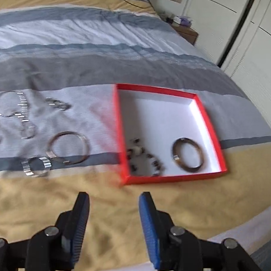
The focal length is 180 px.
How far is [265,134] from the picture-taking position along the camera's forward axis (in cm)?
50.7

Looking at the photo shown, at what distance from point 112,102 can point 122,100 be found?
0.076 ft

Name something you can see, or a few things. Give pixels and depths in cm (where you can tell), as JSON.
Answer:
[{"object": "brown bangle", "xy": [191, 170]}, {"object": "thin bangle", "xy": [87, 146]}, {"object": "red box", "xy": [211, 127], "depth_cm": 37.1}, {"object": "dark beaded bracelet", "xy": [135, 153]}]

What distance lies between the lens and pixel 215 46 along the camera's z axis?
1439 millimetres

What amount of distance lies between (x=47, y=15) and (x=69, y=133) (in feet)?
2.769

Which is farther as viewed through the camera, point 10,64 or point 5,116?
point 10,64

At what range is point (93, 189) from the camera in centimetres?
26.0

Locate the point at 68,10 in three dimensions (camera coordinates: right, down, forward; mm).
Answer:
(-370, -765, 849)

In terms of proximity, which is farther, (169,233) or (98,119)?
(98,119)

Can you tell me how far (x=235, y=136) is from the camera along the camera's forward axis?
0.434 m

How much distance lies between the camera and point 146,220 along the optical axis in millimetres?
92

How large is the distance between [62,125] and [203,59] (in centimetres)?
69.2

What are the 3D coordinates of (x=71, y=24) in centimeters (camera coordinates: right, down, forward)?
(-26.8, -50.3, 66.8)

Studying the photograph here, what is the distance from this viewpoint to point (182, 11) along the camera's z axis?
170.9cm

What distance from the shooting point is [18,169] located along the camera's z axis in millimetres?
237

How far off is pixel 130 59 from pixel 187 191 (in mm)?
422

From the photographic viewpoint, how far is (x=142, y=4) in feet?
3.855

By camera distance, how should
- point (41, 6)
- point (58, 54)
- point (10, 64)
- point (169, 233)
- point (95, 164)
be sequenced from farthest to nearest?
point (41, 6) → point (58, 54) → point (10, 64) → point (95, 164) → point (169, 233)
